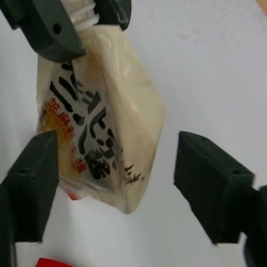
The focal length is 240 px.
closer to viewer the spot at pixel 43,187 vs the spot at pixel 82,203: the spot at pixel 43,187
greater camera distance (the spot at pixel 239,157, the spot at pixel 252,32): the spot at pixel 252,32
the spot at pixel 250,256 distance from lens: 72 mm
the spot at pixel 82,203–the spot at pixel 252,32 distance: 378 mm
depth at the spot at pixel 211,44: 372 mm
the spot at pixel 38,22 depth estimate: 72 mm
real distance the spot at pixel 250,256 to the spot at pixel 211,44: 351 mm
